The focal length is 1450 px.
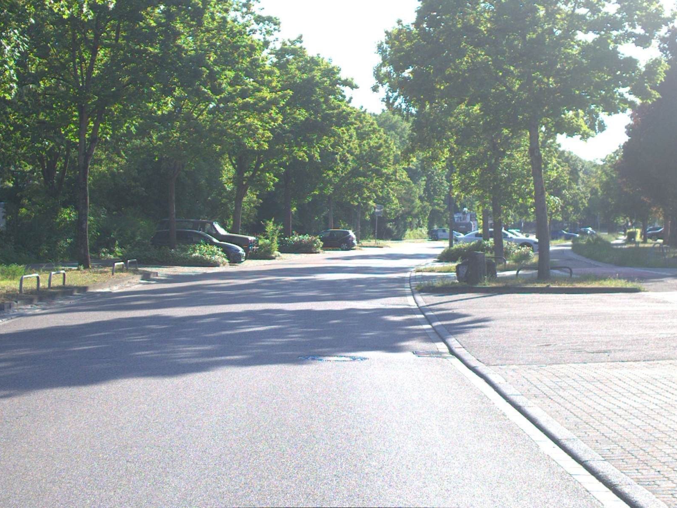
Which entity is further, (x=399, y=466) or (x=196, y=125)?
(x=196, y=125)

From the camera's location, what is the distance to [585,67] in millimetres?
34748

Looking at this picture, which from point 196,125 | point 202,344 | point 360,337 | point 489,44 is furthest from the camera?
point 196,125

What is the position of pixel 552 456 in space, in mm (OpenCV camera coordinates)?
(1497, 1404, 10168)

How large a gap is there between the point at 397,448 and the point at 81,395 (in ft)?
13.2

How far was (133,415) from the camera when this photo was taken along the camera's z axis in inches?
468

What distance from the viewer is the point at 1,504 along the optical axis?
314 inches

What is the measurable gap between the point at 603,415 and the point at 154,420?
3732 mm

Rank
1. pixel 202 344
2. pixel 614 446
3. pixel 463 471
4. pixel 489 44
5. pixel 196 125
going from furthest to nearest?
1. pixel 196 125
2. pixel 489 44
3. pixel 202 344
4. pixel 614 446
5. pixel 463 471

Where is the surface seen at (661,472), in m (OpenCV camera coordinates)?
(2.08, 1.40, 9.37)

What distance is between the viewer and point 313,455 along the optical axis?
32.4 ft

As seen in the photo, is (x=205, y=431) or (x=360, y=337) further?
(x=360, y=337)

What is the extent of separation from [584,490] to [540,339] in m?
11.7

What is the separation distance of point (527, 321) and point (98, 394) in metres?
12.4

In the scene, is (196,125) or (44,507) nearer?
(44,507)

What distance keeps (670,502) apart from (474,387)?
249 inches

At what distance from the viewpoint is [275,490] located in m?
8.53

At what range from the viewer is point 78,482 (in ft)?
28.4

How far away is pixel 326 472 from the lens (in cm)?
924

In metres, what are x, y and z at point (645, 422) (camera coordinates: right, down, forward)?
(2.48, 1.35, 11.70)

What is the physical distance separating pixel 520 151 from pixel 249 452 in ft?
141

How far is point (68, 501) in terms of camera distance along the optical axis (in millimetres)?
8064

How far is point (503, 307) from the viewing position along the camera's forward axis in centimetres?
2797
